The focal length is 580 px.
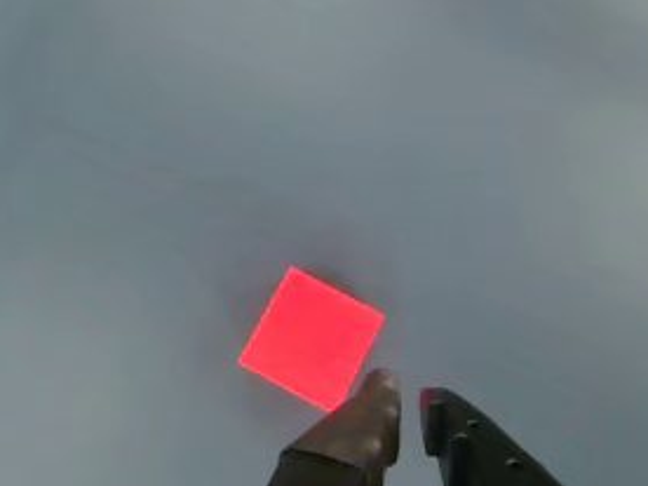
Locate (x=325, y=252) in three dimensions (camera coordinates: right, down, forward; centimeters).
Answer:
(0.0, 0.3, 18.0)

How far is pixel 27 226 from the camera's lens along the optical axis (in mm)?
172

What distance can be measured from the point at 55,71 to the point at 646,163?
0.639 ft

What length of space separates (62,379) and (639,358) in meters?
0.177

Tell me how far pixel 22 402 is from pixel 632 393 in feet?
0.602

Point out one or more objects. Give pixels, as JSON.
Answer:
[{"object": "cube", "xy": [308, 336]}]

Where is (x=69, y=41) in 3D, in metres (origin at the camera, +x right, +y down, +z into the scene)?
(-0.080, -0.064, 0.179)

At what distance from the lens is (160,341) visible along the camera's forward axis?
173 mm

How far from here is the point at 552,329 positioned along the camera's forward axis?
0.184m

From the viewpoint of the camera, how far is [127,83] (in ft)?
0.591

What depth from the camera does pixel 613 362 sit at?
18.4 cm

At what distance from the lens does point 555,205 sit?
189 mm

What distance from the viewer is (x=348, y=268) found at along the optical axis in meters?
0.180

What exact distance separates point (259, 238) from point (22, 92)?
0.086 metres

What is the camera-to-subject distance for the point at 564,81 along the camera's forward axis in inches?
7.66
